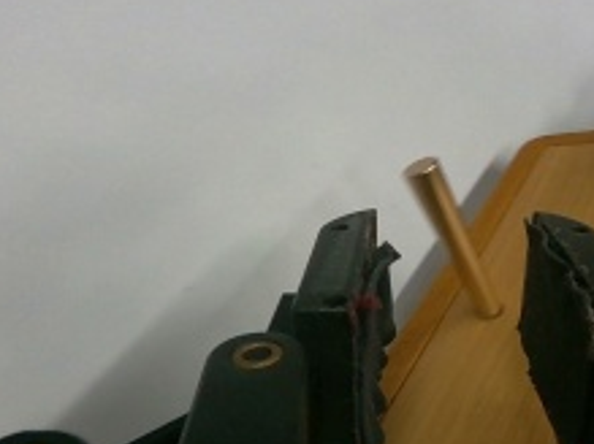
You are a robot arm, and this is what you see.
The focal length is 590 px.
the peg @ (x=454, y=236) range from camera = 11.7 cm
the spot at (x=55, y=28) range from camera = 18.6 cm
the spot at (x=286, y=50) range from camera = 20.6 cm
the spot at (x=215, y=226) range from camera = 16.0 cm
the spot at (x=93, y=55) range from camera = 18.4 cm
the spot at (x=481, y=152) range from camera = 20.3 cm
